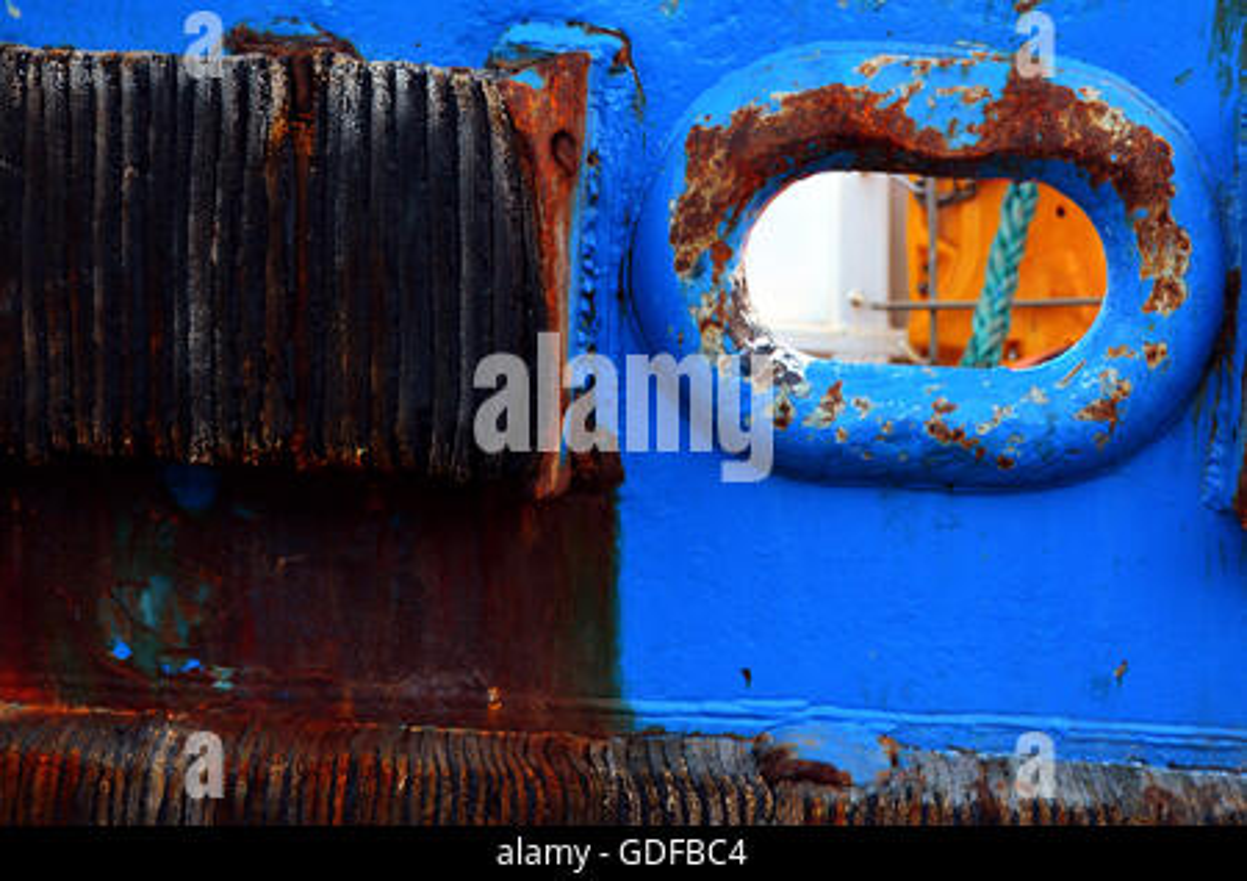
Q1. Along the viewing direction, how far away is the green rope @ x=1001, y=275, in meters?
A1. Approximately 1.964 meters.

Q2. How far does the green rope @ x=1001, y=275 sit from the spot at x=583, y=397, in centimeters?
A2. roughly 75.9 centimeters

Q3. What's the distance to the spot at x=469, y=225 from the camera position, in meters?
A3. The depth is 1.255 meters.

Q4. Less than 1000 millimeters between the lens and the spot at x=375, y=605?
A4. No.

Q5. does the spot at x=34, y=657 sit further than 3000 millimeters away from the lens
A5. No.

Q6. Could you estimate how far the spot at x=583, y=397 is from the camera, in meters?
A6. About 1.323 meters from the camera.

